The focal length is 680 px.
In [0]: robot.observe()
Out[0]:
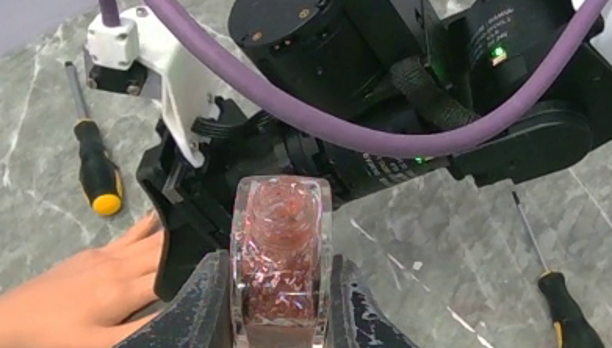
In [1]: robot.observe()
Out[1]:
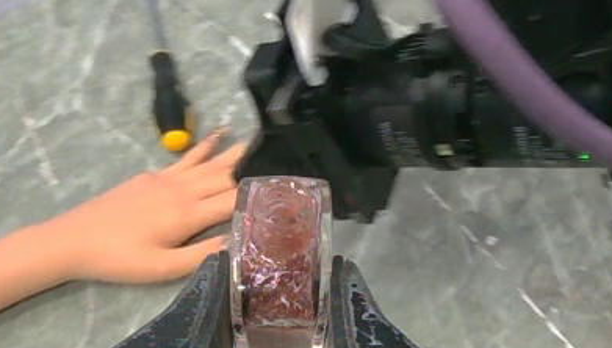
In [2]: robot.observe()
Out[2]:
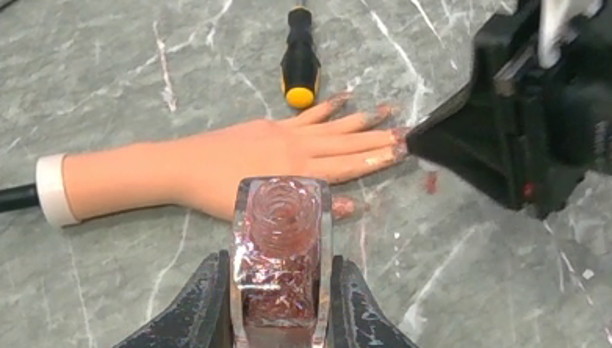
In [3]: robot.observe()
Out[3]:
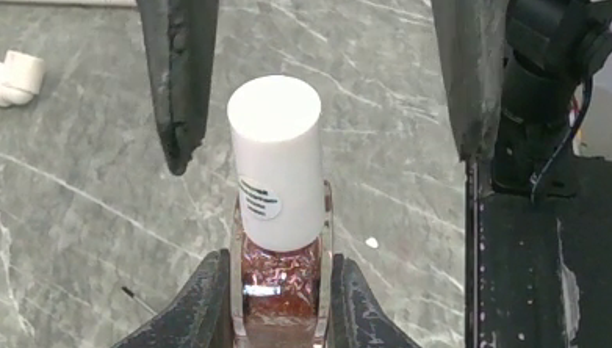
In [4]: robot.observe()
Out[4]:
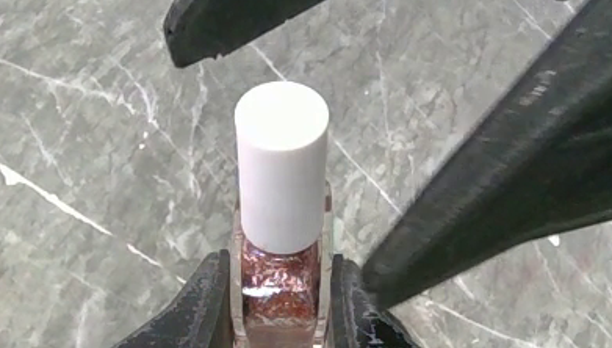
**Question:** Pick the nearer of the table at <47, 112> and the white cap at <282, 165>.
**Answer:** white cap

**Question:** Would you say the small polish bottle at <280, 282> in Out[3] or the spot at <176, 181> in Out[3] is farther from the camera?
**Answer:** spot at <176, 181> in Out[3]

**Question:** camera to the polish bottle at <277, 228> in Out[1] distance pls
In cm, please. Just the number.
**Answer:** 13.6

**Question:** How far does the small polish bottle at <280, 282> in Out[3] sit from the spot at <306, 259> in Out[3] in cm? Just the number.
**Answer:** 0.7

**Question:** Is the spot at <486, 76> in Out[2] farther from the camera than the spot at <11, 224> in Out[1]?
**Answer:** No.

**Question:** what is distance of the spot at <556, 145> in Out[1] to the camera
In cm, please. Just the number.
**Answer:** 24.8

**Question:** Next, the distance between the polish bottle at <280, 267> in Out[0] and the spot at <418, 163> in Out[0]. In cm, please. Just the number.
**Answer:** 19.1

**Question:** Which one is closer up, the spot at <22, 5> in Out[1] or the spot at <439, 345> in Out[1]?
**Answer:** spot at <439, 345> in Out[1]

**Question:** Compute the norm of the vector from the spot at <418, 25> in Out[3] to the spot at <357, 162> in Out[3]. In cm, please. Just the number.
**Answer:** 20.1

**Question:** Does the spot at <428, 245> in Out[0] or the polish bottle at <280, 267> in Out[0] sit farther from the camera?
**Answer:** spot at <428, 245> in Out[0]

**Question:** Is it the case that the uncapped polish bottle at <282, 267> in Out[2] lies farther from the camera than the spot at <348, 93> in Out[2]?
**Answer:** No.

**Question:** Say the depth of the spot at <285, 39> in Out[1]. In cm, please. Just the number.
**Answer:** 27.8

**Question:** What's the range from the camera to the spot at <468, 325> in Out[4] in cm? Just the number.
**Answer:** 43.9

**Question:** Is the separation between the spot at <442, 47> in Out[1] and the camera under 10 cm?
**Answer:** No.

